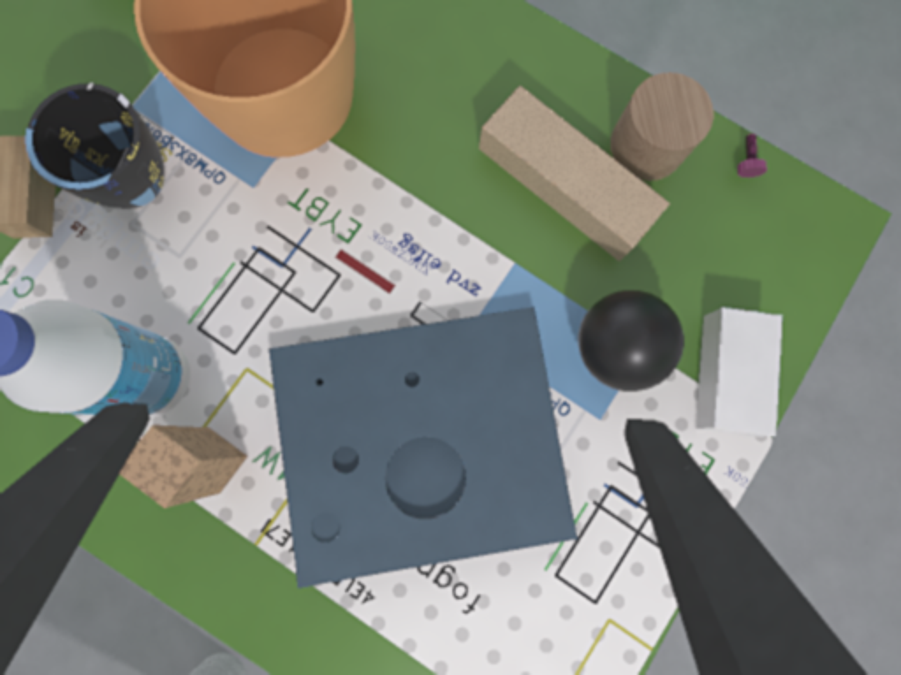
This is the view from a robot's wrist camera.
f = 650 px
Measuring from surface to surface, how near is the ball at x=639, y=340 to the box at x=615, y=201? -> 3cm
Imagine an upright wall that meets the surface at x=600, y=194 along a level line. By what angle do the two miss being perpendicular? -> 0°
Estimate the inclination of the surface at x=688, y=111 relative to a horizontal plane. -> 0°
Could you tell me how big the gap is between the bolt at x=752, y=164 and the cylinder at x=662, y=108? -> 4cm
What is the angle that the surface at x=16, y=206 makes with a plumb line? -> 89°
